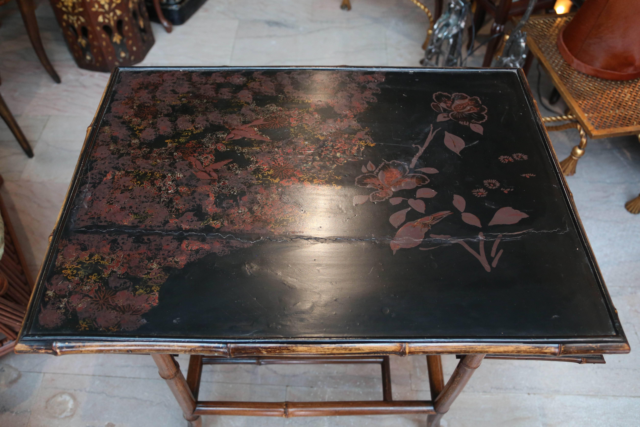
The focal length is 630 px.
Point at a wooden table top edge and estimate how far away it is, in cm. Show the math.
Location: (324, 347)
Edges: (19, 347), (628, 347)
Size in pixels = 628 − 19 = 609 px
True size ≈ 73.2 cm
Distance = focal length × true size / size in pixels = 630 × 73.2 / 609 = 75.7 cm
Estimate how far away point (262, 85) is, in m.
1.023
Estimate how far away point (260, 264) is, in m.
0.814
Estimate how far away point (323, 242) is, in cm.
83.7
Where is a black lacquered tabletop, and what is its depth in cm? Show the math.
Location: (319, 210)
Edges: (63, 210), (574, 215)
Size in pixels = √((574 − 63)² + (215 − 210)²) = 511 px
True size ≈ 69.9 cm
Distance = focal length × true size / size in pixels = 630 × 69.9 / 511 = 86.2 cm
